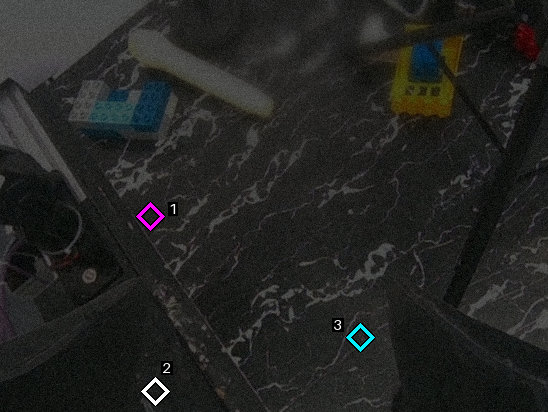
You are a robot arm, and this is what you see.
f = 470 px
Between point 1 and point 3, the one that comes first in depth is point 3.
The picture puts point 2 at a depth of 19.1in.
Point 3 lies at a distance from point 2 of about 8.8in.
